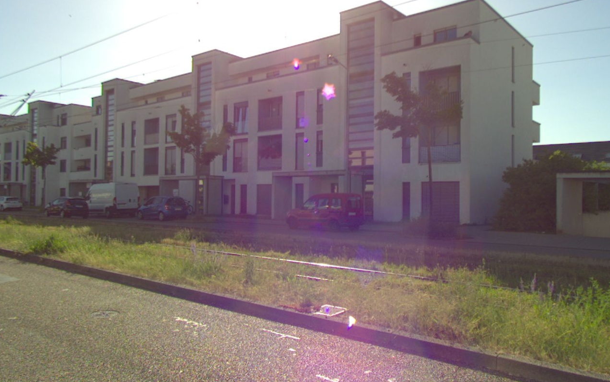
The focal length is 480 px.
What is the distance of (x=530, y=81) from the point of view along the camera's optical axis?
34.4 m

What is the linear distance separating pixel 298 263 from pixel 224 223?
746 inches

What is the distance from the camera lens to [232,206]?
130 feet

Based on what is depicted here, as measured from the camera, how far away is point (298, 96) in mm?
33315

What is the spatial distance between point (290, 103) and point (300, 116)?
1.32m

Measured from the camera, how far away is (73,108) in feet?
193

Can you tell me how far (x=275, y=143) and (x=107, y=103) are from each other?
26.0 m

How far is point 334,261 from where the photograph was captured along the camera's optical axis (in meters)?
11.2

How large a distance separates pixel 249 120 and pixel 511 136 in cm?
1847

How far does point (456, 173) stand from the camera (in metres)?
25.9

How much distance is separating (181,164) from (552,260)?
34968 mm

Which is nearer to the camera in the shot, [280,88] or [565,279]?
[565,279]

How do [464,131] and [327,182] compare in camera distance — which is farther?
[327,182]

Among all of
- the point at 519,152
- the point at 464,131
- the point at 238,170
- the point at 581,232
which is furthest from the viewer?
the point at 238,170

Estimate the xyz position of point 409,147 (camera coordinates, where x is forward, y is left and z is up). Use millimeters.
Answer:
(27780, -6063, 2428)

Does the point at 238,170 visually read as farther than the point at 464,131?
Yes

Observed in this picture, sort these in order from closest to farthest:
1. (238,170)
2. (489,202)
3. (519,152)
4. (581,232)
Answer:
(581,232) → (489,202) → (519,152) → (238,170)

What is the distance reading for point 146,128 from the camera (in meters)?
46.1

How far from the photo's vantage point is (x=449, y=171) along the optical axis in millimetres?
26109

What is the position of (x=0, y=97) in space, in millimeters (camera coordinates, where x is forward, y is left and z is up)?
(27301, 17280, 5176)

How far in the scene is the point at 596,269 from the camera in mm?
10091

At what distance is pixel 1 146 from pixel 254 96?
163ft

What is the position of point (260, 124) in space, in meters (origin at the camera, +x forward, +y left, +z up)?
(35.82, 3.29, 4.81)
